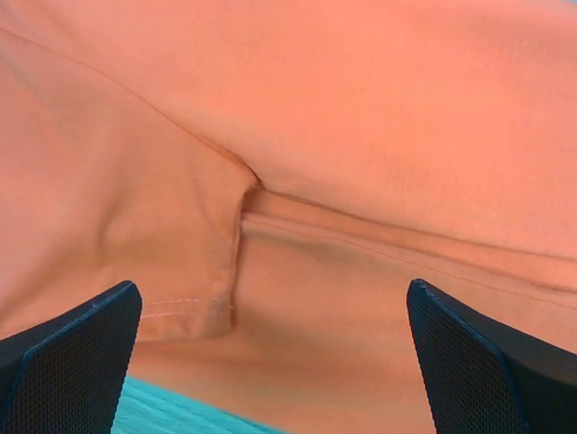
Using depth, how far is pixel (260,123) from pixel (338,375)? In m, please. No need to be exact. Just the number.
0.12
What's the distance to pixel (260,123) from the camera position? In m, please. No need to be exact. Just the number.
0.21
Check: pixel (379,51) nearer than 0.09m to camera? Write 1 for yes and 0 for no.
0
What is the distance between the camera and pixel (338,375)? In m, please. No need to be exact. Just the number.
0.21
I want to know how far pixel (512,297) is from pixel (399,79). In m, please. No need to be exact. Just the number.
0.11
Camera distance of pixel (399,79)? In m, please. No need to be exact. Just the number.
0.20
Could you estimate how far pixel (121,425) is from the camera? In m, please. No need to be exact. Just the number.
0.22
